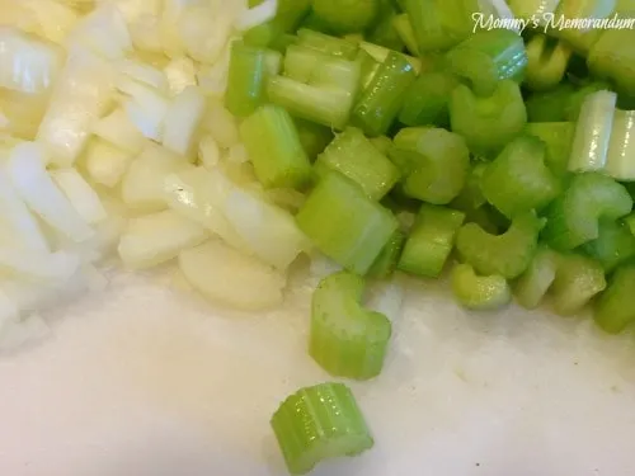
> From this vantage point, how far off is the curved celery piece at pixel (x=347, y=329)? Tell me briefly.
It's roughly 20.6 cm from the lens.
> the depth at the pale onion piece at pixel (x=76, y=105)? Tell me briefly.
Its depth is about 22.7 cm.
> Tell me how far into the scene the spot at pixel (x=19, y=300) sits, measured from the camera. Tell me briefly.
Estimated at 21.3 cm.
